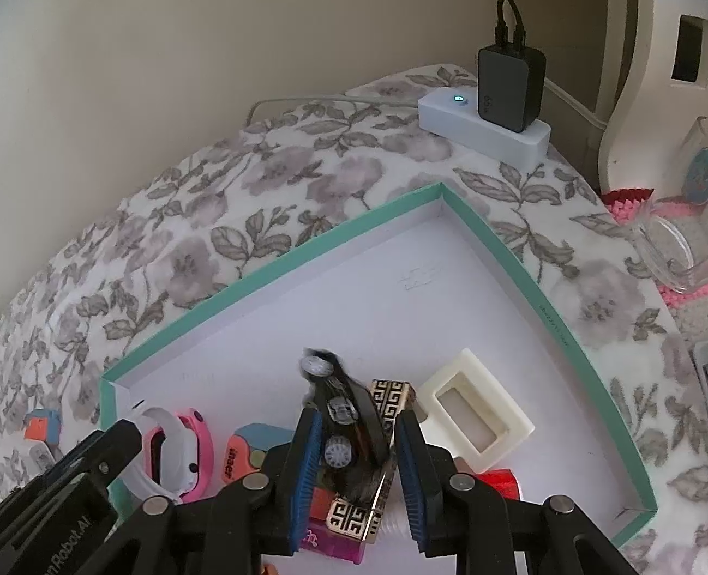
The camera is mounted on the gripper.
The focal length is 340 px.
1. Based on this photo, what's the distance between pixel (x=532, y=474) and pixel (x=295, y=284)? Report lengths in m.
0.185 metres.
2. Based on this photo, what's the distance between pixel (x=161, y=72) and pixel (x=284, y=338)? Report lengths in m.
0.388 metres.
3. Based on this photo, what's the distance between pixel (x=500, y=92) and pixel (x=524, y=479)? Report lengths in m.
0.255 metres.
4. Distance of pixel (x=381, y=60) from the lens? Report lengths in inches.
14.7 inches.
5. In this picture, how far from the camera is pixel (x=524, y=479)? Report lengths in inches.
5.3 inches.
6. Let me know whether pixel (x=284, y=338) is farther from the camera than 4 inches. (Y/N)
Y.
